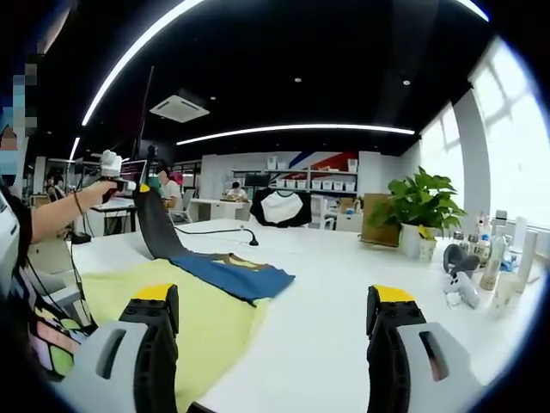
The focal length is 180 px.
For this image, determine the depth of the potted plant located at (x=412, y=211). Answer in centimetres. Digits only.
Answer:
52.8
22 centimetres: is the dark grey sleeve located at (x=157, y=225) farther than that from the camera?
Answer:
Yes.
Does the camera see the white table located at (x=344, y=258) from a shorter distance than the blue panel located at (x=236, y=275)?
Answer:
No.
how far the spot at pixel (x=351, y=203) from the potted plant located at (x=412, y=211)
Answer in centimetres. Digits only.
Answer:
261.5
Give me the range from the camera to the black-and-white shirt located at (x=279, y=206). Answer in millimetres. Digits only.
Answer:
1366
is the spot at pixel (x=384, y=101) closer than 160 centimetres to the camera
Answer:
No.
